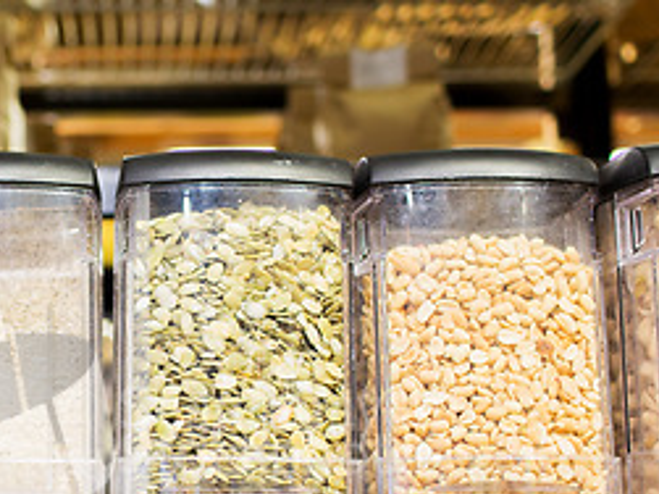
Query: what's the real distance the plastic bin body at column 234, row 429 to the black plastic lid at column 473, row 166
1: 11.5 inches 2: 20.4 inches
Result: 1
